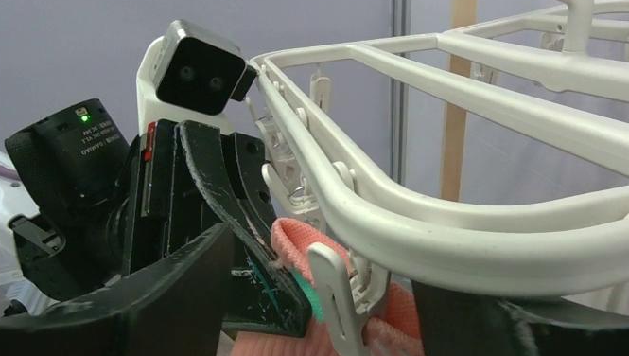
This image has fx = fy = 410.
The distance between the camera and the clip at pixel (339, 302) comes out to 131 mm.
distance from the spot at pixel (188, 15) to the clip at pixel (339, 302) is roughly 729 mm
Comparing how far the spot at pixel (45, 151) and the spot at pixel (35, 50) are from the camera, the nearer is the spot at pixel (45, 151).
Relative to the camera, the spot at pixel (91, 245) sits at a depth of 282 mm.
The distance between the camera and the spot at pixel (102, 281) comes out to 292 mm.
Looking at the spot at pixel (208, 312) and the spot at pixel (290, 8), the one further back is the spot at pixel (290, 8).
The spot at pixel (188, 15) is at a depth of 738 mm.
